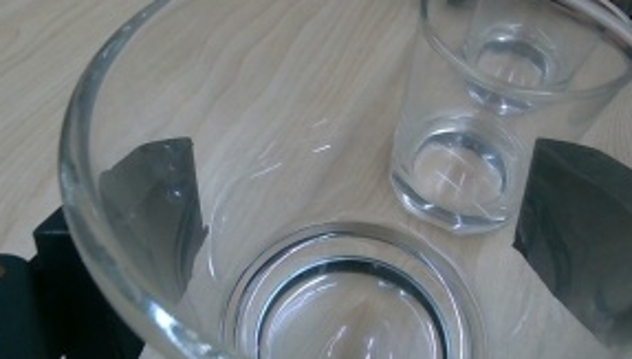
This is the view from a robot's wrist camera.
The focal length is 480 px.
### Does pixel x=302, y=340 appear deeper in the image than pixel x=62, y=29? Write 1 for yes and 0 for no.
0

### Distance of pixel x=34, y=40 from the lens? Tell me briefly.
26.5 cm or so.

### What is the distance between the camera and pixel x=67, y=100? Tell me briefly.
Its depth is about 23.9 cm.

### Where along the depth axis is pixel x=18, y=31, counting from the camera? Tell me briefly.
Somewhere near 27.0 cm.

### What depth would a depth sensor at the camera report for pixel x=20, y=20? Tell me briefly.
It's roughly 27.6 cm from the lens.

